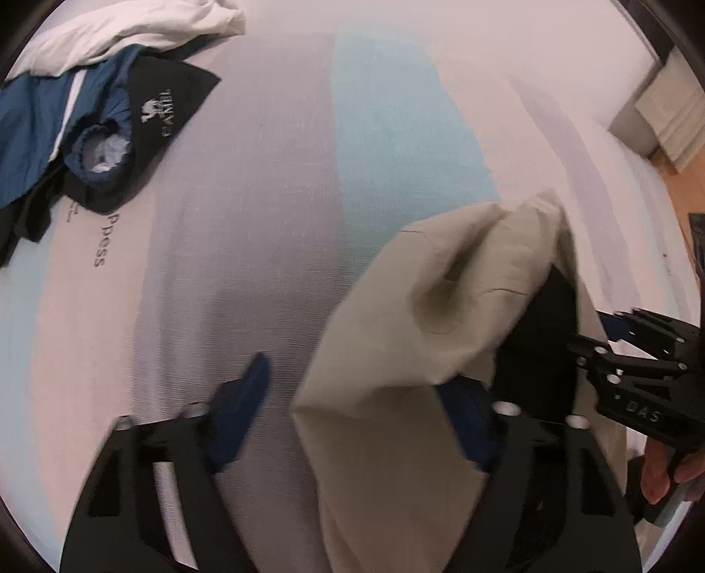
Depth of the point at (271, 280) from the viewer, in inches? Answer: 5.9
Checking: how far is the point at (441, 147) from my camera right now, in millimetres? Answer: 214
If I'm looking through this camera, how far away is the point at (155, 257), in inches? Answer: 5.7
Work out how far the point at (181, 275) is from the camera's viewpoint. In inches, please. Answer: 5.6
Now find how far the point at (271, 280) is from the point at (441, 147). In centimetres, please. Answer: 19.0
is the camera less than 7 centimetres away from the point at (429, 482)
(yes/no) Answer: No
